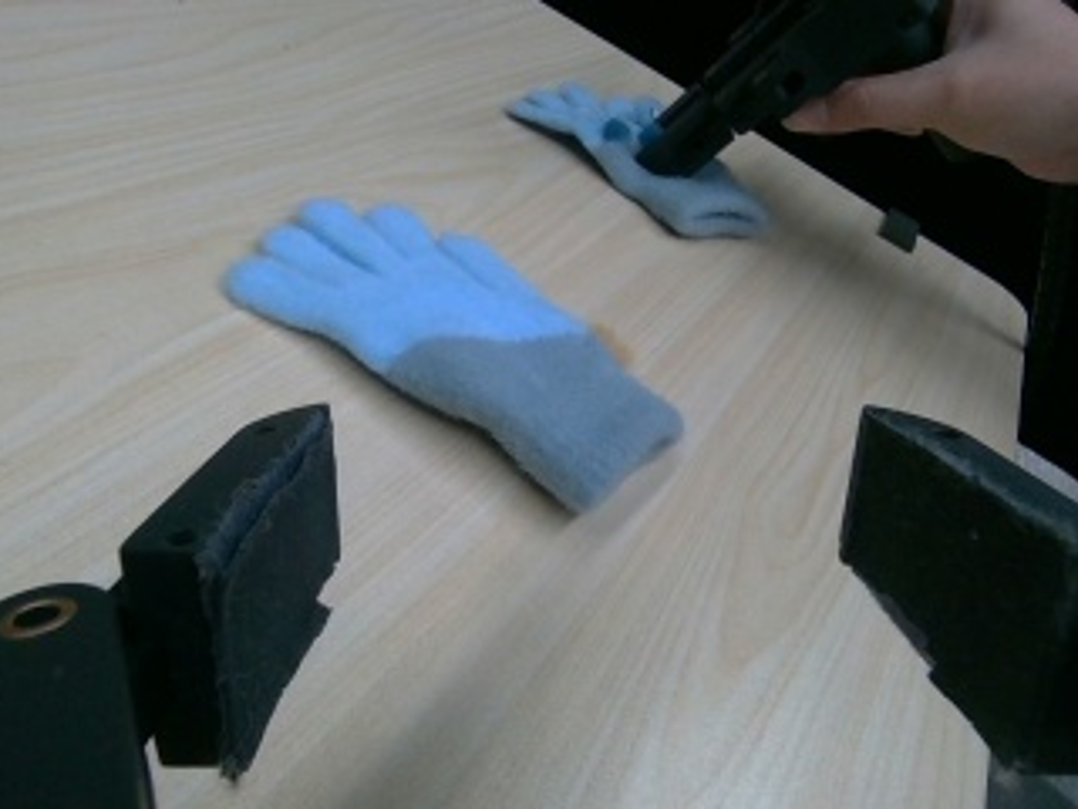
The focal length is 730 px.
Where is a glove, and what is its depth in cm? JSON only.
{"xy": [416, 298], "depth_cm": 21.6}
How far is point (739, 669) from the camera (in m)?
0.179
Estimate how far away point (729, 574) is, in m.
0.199
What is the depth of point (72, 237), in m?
0.200
